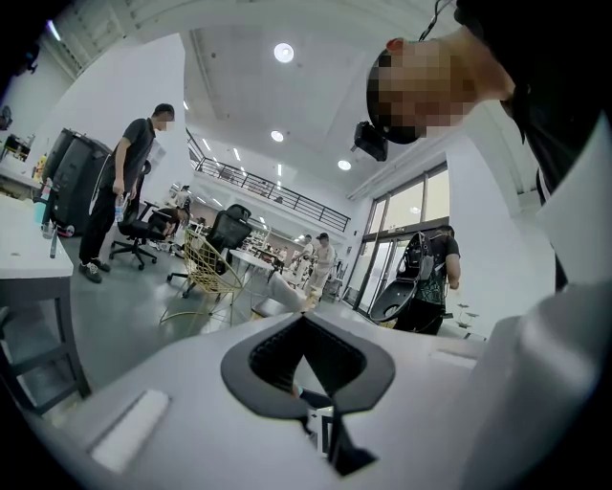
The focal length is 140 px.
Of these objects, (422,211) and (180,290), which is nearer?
(180,290)

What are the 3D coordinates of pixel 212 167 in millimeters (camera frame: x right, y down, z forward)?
(-3931, -3279, 5454)

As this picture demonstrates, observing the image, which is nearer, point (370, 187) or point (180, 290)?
point (180, 290)

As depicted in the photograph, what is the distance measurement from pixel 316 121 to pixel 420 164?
142.86 inches

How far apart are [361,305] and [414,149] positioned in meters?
4.753

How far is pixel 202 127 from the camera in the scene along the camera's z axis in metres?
5.160

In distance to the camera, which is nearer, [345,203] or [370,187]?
[370,187]

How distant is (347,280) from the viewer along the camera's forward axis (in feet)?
16.892

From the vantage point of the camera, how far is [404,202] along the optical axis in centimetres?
386.8

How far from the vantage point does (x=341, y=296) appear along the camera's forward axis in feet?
16.411

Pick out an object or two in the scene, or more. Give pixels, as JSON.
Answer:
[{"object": "yellow wire chair", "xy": [207, 266]}]

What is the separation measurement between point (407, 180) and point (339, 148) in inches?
107.75

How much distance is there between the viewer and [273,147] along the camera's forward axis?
576.4 centimetres

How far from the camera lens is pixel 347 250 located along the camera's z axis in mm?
5645

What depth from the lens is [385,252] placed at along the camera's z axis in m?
3.918

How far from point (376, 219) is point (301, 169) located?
160.06 inches

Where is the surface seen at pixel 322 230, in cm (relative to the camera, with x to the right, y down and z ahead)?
(92.8, -47.4, 606.0)

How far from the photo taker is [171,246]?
86.32 inches
